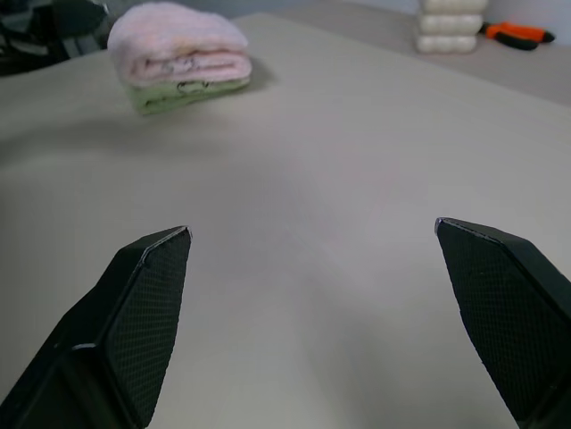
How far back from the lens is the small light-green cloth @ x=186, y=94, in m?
0.456 meters

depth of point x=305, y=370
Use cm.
18.6 centimeters

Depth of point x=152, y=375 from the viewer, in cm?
7.0 centimeters

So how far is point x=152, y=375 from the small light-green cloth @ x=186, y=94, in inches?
17.3 inches

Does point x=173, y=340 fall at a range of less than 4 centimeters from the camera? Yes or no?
no

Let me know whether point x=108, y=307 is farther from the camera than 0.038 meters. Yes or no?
yes

